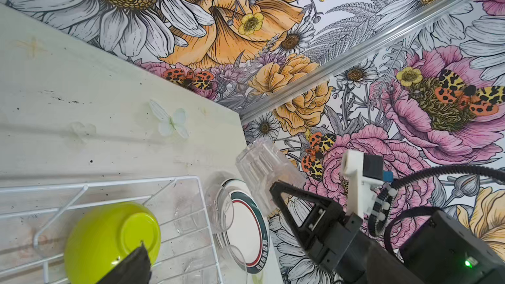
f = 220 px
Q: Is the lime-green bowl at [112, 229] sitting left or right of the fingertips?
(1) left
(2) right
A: (1)
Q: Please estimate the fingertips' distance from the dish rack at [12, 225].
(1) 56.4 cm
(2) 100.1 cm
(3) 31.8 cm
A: (3)
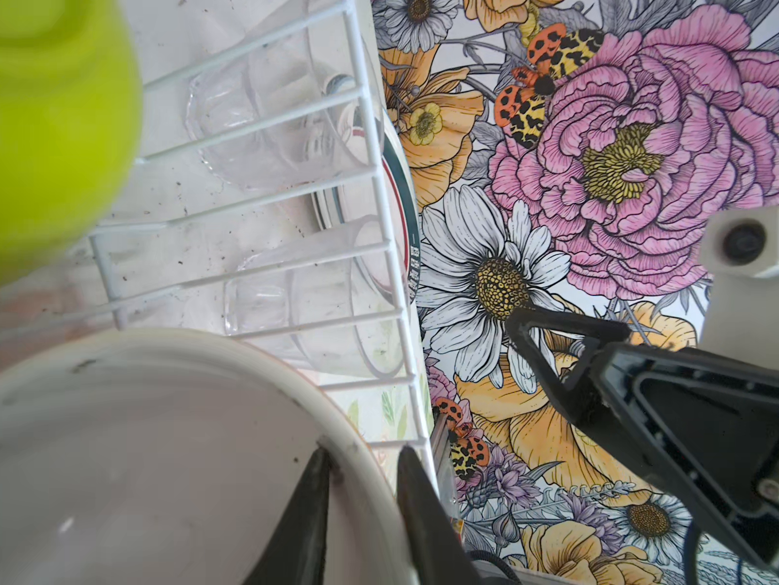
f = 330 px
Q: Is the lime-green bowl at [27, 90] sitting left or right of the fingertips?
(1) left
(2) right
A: (1)
